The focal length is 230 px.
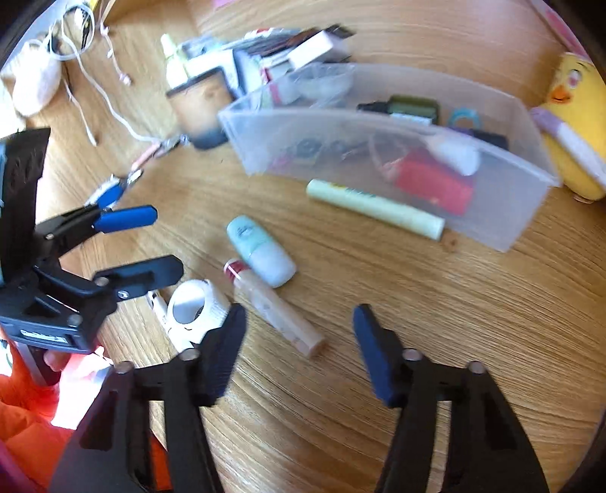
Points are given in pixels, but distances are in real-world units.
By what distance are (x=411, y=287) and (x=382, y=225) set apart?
5.1 cm

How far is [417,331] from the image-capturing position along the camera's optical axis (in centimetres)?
11.3

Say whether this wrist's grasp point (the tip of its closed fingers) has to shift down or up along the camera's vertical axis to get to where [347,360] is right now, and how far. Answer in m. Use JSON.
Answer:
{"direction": "down", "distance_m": 0.022}

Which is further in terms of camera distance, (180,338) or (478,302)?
(180,338)

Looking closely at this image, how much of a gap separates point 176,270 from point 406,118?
0.243 metres

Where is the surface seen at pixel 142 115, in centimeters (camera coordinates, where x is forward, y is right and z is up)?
(34.8, -32.9, 28.8)

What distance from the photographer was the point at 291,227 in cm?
18.1

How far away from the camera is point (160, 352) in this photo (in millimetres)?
142

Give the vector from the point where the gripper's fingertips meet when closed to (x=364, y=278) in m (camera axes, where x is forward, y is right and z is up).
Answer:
(0.012, 0.040, 0.020)

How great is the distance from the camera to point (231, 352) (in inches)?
3.43

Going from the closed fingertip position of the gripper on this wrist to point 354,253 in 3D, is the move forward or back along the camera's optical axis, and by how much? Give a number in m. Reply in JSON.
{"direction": "forward", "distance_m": 0.024}

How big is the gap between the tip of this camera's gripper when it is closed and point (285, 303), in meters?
0.012

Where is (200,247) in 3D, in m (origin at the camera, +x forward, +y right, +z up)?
(0.195, -0.087, 0.005)

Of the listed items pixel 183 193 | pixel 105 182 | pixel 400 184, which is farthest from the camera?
pixel 105 182

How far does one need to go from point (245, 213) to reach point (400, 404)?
0.187 metres

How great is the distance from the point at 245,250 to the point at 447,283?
13.7 cm

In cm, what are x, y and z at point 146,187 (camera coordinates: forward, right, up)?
(31.6, -25.0, 10.7)

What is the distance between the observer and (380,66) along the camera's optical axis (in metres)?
0.189

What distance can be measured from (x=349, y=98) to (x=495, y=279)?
267mm

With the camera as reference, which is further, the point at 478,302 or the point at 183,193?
the point at 183,193

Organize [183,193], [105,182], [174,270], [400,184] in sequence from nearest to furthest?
[174,270] → [400,184] → [183,193] → [105,182]

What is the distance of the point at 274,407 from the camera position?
10.8 cm

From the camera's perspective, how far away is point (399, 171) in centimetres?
13.4

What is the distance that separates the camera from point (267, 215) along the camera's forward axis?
19.5cm

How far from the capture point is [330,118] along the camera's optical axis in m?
0.128

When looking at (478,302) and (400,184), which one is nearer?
(478,302)
